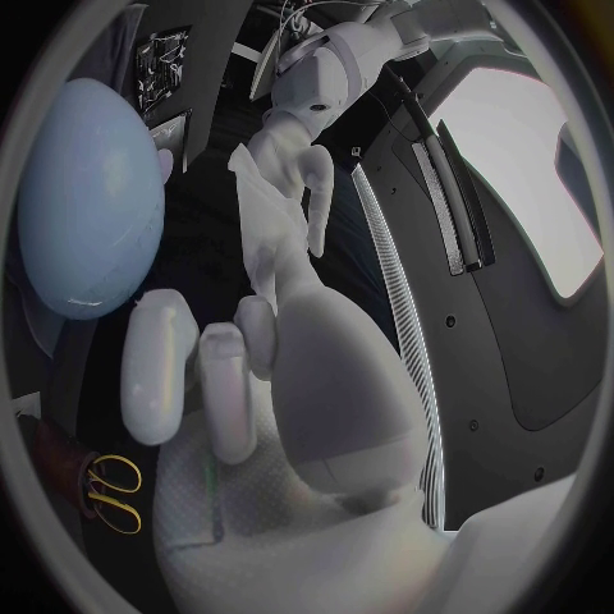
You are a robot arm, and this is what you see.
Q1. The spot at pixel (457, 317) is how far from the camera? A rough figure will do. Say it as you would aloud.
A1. one hundred three centimetres

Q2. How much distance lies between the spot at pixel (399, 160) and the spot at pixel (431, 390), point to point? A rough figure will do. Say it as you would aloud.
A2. two hundred fourteen centimetres

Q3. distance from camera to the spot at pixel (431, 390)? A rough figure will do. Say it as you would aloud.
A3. one hundred eight centimetres

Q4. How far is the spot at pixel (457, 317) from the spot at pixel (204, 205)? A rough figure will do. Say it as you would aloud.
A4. one hundred eighty-two centimetres

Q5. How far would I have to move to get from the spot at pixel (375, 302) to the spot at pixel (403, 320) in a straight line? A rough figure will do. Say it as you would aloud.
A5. thirty-three centimetres

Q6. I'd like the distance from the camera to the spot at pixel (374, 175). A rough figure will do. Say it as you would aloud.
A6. two hundred seven centimetres

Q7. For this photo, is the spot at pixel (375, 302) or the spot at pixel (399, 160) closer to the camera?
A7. the spot at pixel (375, 302)

